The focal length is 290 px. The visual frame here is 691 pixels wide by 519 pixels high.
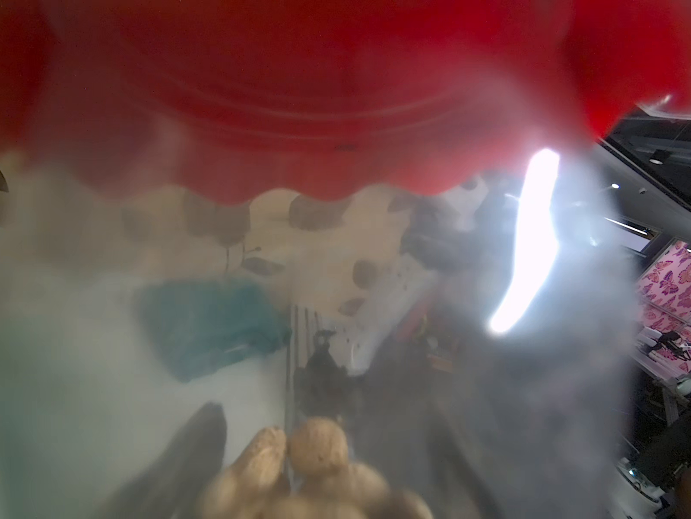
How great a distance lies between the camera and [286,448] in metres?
0.086

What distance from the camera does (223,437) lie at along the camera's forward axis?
175 mm

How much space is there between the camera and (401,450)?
7.6cm

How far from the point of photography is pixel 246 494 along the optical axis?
0.078m

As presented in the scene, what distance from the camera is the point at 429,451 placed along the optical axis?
210 millimetres

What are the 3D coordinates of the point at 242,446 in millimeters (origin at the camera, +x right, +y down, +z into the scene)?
(-27, 45, 73)

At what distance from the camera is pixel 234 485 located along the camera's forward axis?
6.3 centimetres

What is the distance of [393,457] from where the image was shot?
7.55 inches

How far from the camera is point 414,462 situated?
70 mm

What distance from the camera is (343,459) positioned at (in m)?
0.087
